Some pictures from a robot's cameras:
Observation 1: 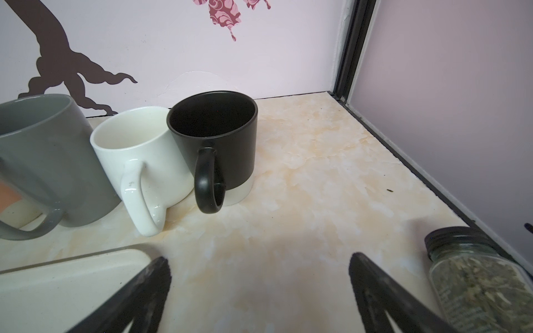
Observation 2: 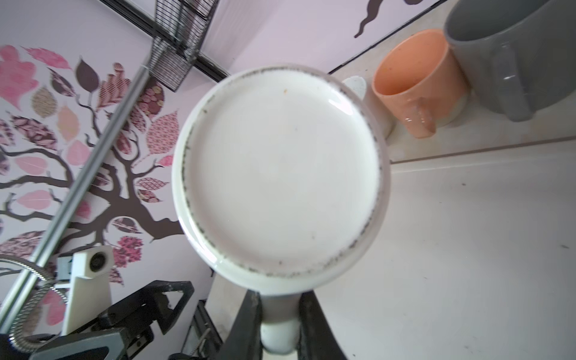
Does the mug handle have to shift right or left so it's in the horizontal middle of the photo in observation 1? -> Right
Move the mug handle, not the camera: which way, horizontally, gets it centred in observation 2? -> Left
